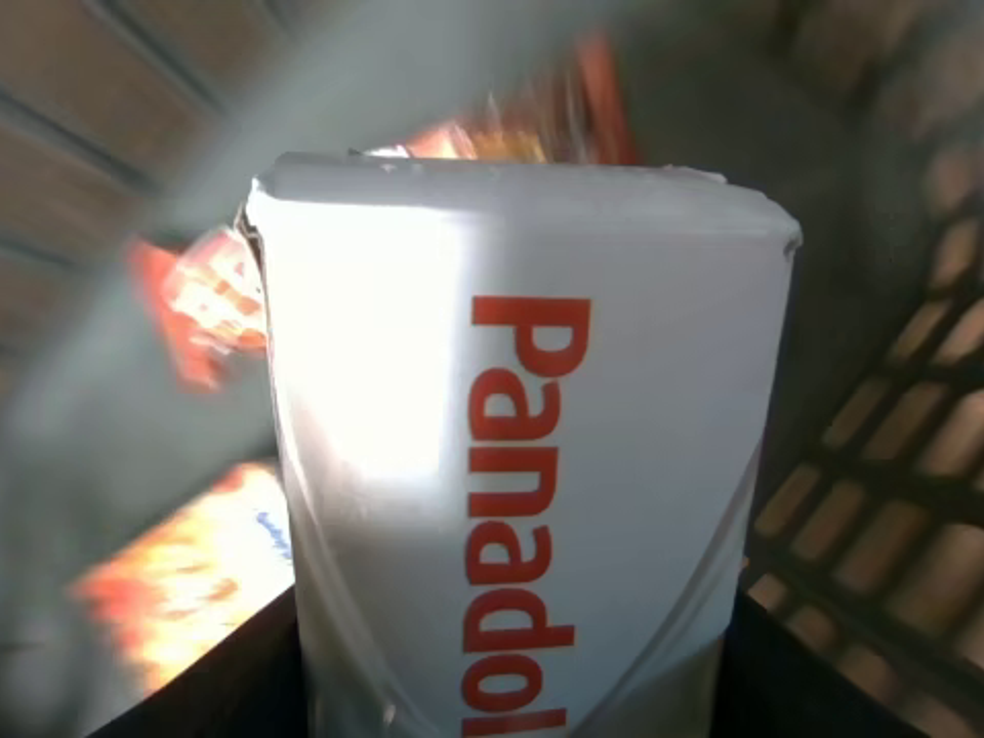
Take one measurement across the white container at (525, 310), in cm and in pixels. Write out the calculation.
Physical size ≈ 4.9 cm
Opposite edges: (281, 445), (755, 461)
Size in the image = √((755 - 281)² + (461 - 445)²) = 474 px
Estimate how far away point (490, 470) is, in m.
0.065
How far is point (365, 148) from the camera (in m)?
0.239
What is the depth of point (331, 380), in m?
0.063
